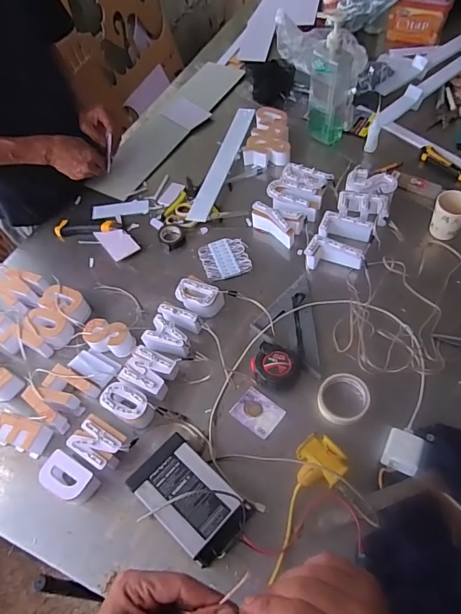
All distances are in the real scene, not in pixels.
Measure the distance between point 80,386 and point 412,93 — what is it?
1.16 meters

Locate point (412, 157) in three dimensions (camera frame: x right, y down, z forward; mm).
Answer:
(480, -391, 1093)

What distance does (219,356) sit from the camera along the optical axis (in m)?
0.80

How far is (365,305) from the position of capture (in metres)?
0.82

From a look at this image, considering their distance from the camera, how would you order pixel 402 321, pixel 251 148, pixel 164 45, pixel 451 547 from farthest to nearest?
pixel 164 45 > pixel 251 148 > pixel 402 321 > pixel 451 547

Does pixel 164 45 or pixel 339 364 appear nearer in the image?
pixel 339 364

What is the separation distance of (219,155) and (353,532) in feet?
3.06

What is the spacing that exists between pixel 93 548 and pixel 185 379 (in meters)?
0.31

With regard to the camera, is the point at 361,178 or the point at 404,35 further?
the point at 404,35

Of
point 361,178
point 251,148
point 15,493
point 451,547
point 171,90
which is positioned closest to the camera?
point 451,547

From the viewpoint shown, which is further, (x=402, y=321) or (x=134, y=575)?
(x=402, y=321)

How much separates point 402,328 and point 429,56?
1.01m

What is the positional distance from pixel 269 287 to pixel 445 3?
45.57 inches

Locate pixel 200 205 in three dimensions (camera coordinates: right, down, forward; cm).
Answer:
(-6.7, -24.1, 103.6)

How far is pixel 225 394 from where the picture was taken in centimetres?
76.9

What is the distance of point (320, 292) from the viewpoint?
87.0 cm

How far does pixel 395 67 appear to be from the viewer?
4.206 ft

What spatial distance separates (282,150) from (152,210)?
36.9cm

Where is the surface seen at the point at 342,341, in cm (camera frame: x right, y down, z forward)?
(22.0, 6.9, 79.7)

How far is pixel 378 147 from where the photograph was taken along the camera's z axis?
1.13m

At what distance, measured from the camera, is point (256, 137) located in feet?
3.71

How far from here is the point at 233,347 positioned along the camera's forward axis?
0.81m

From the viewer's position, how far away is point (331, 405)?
28.57 inches
